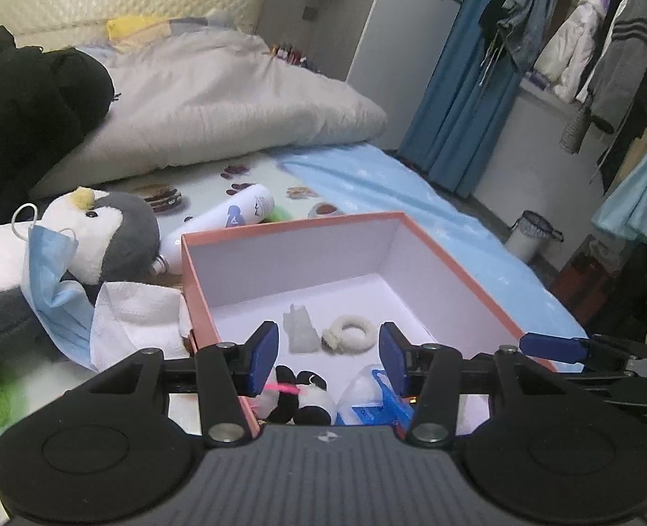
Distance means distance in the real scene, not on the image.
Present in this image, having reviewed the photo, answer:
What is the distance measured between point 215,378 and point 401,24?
2095 mm

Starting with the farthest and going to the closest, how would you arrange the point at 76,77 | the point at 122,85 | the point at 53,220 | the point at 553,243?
the point at 553,243 → the point at 122,85 → the point at 76,77 → the point at 53,220

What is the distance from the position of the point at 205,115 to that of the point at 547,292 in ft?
2.623

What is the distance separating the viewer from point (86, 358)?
0.285 m

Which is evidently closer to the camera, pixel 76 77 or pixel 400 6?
pixel 76 77

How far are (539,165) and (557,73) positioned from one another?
2.710 ft

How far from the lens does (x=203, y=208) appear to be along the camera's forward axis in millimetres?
548

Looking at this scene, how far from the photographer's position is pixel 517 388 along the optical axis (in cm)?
7.1

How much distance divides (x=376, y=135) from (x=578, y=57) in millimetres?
1006

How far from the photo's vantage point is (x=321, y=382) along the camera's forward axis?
1.155 feet

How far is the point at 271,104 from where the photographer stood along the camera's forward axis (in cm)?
67.6

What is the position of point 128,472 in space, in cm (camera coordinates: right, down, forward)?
(-3.4, 3.7, 4.5)

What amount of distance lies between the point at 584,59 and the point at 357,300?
1423 mm

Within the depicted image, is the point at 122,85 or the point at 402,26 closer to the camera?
the point at 122,85

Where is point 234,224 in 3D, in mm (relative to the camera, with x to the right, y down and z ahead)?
(-126, -54, 477)

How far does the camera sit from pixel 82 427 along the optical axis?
2.08 inches

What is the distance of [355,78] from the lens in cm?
173.5

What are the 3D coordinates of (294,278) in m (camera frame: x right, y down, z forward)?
(-0.038, 0.020, 0.455)

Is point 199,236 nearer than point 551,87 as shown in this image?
Yes

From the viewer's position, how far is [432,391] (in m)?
0.076

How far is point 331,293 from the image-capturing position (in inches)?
19.18

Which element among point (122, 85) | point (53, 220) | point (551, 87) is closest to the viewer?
point (53, 220)

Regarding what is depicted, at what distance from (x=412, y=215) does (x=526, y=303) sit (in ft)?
0.985
